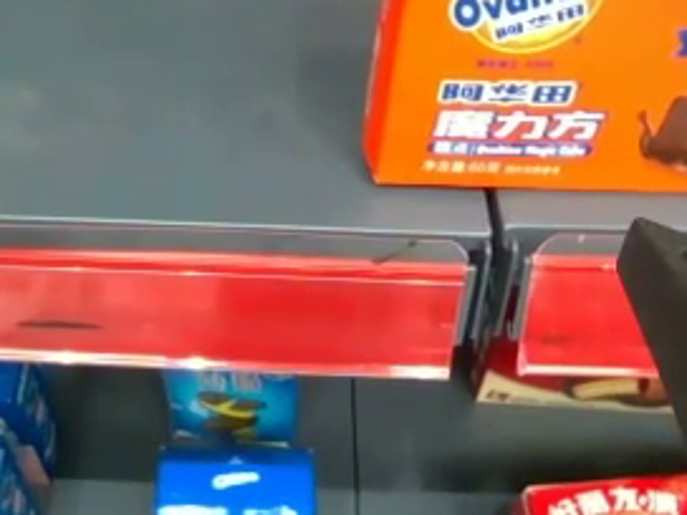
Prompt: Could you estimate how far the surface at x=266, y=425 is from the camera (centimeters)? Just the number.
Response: 55.1

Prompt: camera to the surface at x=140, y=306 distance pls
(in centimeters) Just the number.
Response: 23.4

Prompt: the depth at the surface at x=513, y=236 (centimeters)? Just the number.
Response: 23.8

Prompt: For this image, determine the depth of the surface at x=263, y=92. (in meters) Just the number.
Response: 0.270

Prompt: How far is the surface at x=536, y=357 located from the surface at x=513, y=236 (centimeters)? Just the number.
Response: 3.8

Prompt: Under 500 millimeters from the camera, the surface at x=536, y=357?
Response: Yes.

